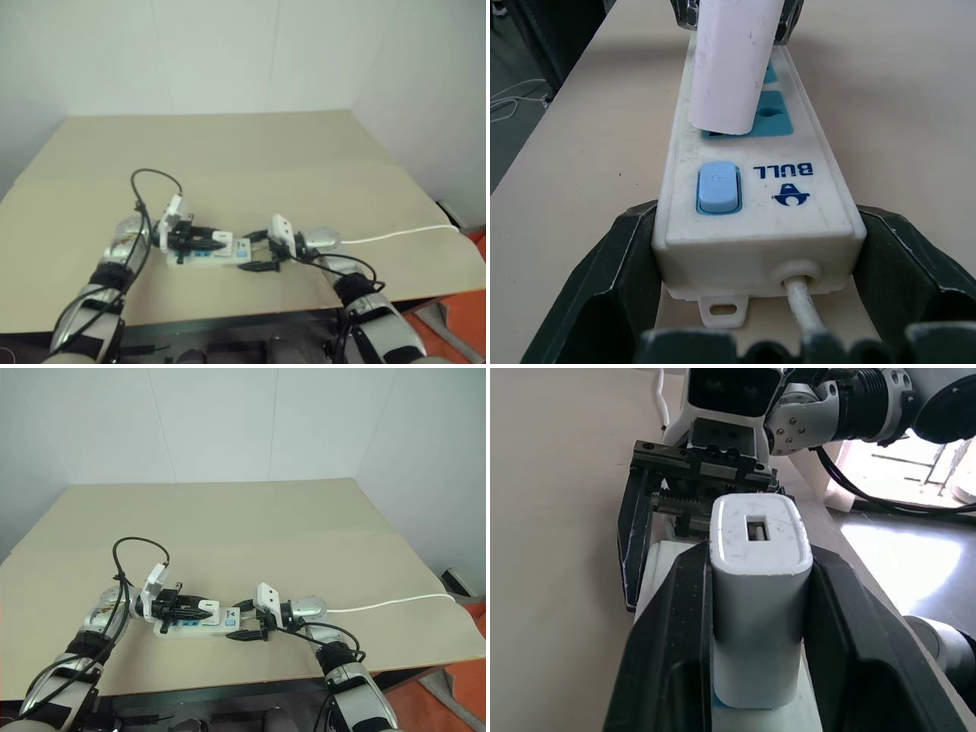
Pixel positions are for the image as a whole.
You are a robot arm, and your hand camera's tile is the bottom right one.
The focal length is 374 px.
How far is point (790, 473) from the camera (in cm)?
35.3
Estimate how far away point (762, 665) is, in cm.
9.1
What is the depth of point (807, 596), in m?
0.084
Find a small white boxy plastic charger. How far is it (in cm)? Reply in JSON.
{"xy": [760, 582], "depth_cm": 7.9}
